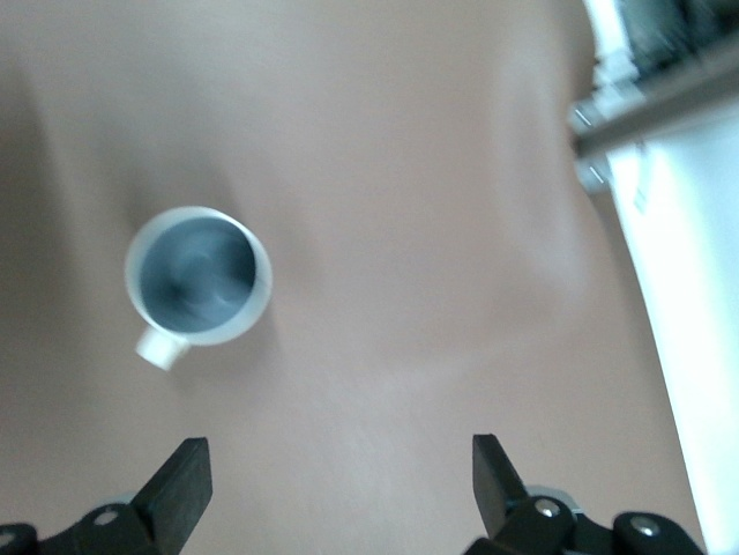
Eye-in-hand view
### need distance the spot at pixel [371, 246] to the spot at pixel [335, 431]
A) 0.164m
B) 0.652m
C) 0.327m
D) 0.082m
A) 0.164m

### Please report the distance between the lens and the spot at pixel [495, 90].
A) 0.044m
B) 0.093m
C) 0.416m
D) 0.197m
C) 0.416m

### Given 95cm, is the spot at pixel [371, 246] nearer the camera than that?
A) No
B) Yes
B) Yes

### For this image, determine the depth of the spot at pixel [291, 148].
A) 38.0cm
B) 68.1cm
A) 38.0cm

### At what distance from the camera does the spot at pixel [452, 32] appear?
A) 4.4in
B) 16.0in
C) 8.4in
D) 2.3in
B) 16.0in

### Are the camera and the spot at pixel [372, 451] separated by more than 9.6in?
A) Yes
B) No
A) Yes

